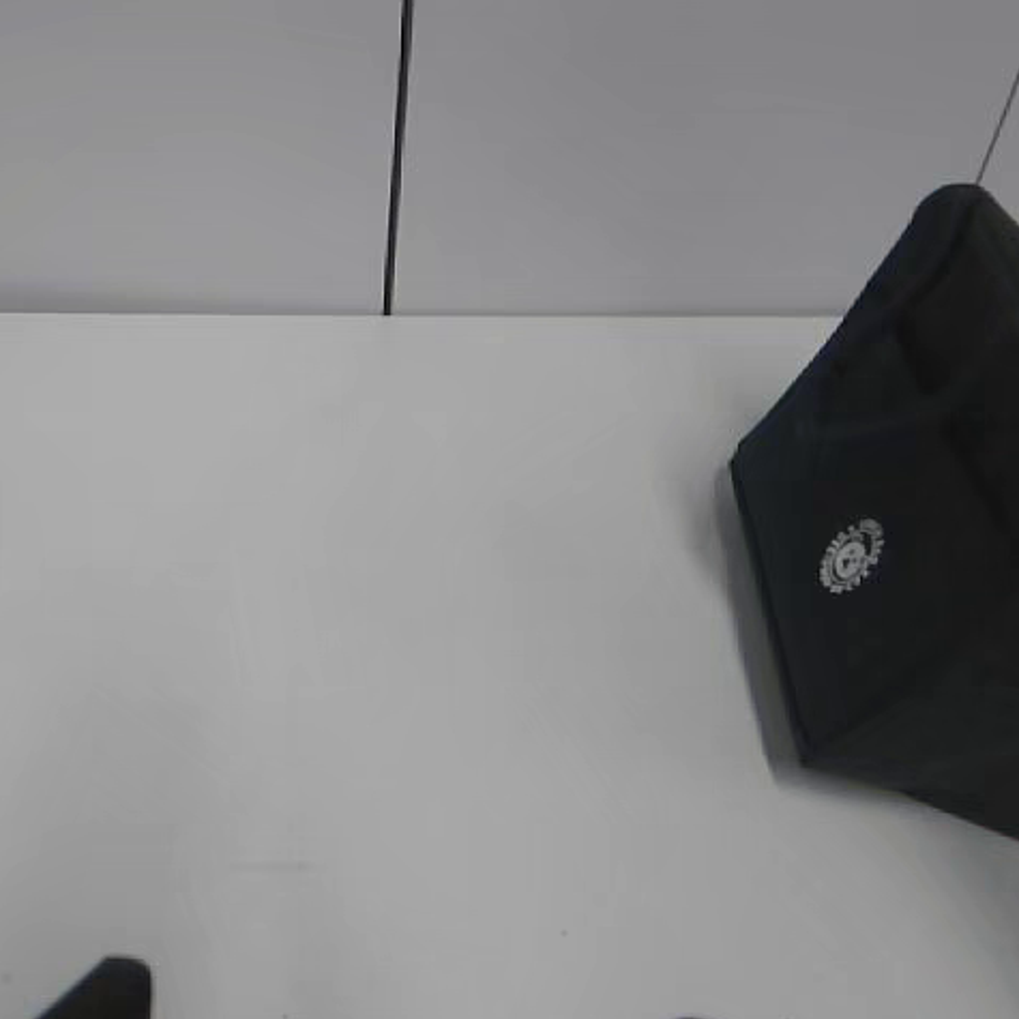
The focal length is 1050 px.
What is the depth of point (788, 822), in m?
0.40
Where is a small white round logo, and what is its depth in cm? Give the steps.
Location: (850, 556)
Edge pixels: (822, 584), (880, 526)
Size in the image = sqrt((880 - 822)^2 + (584 - 526)^2) = 82 px
True size: about 3.3 cm
Distance = focal length * true size / size in the image = 1050 * 3.3 / 82 = 42.3 cm
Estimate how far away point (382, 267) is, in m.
0.68
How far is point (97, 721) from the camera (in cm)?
43.1
